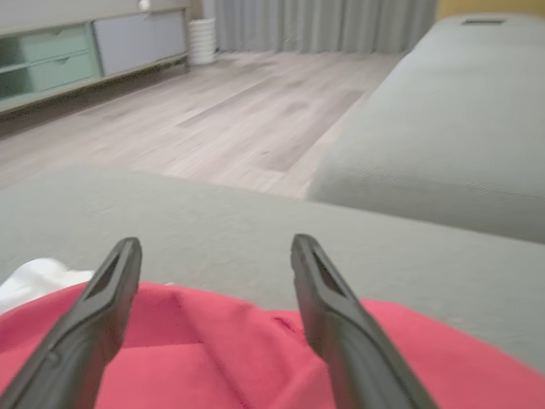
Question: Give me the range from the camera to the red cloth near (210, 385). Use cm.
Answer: The estimated depth of the red cloth near (210, 385) from the camera is 16.5 cm.

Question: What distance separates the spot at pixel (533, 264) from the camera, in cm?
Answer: Along the camera's viewing axis, the spot at pixel (533, 264) is 31.1 cm out.

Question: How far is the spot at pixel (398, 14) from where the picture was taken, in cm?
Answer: Relative to the camera, the spot at pixel (398, 14) sits at a depth of 333.7 cm.

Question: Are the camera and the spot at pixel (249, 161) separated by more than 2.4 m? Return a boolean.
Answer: false

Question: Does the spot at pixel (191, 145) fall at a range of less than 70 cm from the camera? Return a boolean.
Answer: false

